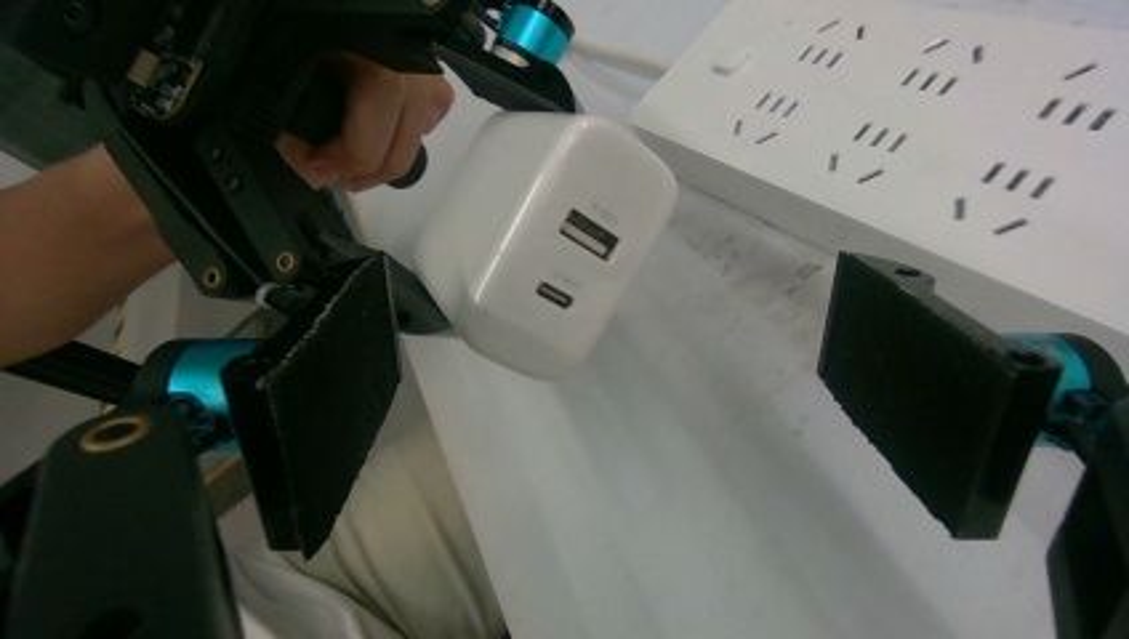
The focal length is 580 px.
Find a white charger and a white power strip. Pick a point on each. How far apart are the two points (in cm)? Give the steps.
White charger: at (547, 222), depth ~ 11.2 cm
White power strip: at (906, 126), depth ~ 18.6 cm
Offset across the image ~ 12.2 cm
Depth offset = 18.6 - 11.2 = 7.4 cm
Total distance = sqrt(offset across the image**2 + depth offset**2) = sqrt(12.2**2 + 7.4**2) = 14.3 cm
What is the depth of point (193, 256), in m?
0.142
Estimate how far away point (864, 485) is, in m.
0.171
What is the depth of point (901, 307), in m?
0.088
